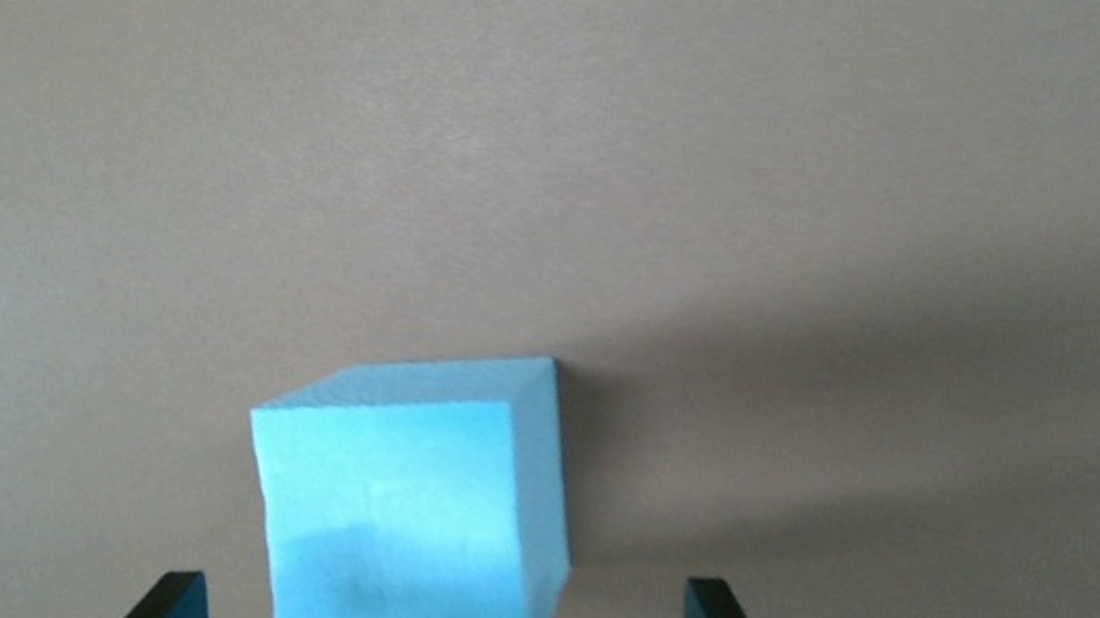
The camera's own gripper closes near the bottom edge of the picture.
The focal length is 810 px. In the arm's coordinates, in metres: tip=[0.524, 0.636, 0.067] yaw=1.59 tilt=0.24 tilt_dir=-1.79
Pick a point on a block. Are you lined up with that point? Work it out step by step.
Block: at (413, 518)
Where the gripper would land: (455, 588)
Offset right in the picture ~ -0.009 m
Offset up in the picture ~ 0.014 m
Picture right, in the arm's axes = (cos(yaw), sin(yaw)) = (cos(1.59), sin(1.59)) = (-0.019, 1.000)
Picture up, in the arm's axes = (-sin(yaw), cos(yaw)) = (-1.000, -0.019)
Move = offset right * picture right + offset up * picture up = -0.009 * (-0.019, 1.000) + 0.014 * (-1.000, -0.019) = (-0.014, -0.009) m
Goal = tip + move = (0.524, 0.636) + (-0.014, -0.009) = (0.510, 0.627) m
Distance to move = sqrt((-0.014)**2 + (-0.009)**2) = 0.017 m
Lined up (within 0.02 m)? 0.017 < 0.02, so yes
